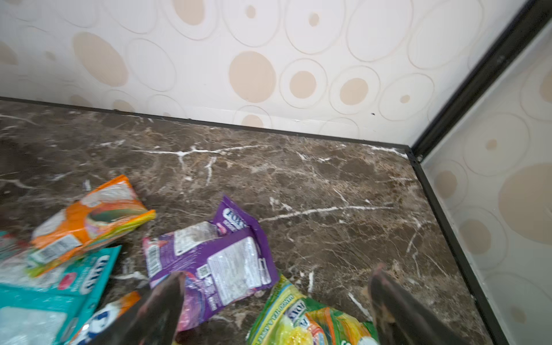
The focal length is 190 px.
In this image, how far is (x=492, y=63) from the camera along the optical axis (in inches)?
13.23

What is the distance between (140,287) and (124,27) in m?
0.438

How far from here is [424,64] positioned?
369mm

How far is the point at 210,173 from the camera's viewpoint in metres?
0.380

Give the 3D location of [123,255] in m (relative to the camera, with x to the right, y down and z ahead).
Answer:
(-0.219, 0.113, 0.278)

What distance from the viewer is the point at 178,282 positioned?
0.090 meters

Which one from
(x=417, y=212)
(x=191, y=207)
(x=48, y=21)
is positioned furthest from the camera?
(x=48, y=21)

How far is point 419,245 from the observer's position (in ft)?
1.041

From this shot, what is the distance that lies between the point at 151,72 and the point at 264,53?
26.2 cm

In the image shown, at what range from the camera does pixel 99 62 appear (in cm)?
42.6

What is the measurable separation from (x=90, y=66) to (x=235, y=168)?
40.1cm

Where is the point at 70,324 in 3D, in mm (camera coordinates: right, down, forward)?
(-231, 160, 217)

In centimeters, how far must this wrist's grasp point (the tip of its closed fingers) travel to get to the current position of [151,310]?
5.2

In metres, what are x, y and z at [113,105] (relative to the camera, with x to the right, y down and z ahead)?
(-0.418, -0.160, 0.498)

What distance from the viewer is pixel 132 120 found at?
0.456m

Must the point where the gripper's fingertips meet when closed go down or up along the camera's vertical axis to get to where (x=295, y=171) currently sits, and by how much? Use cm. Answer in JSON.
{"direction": "up", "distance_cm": 5.1}

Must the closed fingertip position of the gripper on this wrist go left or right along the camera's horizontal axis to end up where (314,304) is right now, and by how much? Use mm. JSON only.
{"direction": "right", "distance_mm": 48}

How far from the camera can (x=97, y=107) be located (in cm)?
50.6

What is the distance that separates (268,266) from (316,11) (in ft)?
1.265

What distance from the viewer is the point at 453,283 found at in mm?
285

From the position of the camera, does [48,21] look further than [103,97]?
No

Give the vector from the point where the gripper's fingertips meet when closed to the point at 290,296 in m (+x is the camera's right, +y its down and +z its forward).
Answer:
(0.018, 0.092, 0.141)

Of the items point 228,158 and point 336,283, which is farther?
point 228,158

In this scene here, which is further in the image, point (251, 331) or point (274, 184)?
point (274, 184)

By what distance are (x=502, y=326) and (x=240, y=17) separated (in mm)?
613

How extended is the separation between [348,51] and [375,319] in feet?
1.327

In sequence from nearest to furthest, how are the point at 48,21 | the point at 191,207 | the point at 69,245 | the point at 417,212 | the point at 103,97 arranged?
the point at 69,245, the point at 191,207, the point at 417,212, the point at 48,21, the point at 103,97
